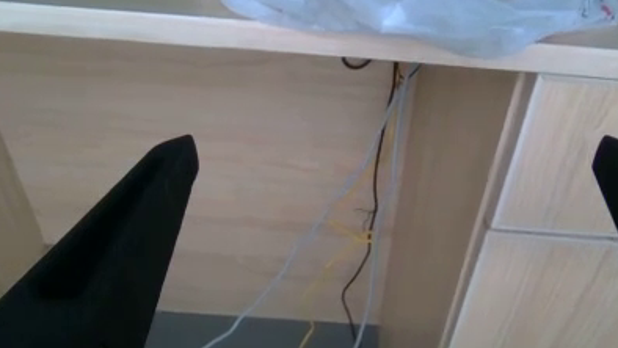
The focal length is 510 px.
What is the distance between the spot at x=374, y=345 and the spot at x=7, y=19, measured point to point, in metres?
1.008
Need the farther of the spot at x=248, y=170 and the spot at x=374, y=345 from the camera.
spot at x=374, y=345
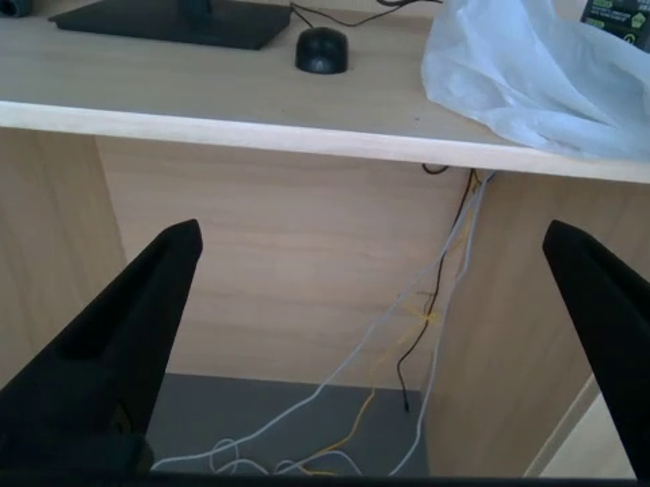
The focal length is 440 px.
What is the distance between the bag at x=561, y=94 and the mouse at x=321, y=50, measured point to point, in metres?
0.215
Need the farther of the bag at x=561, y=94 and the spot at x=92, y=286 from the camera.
spot at x=92, y=286
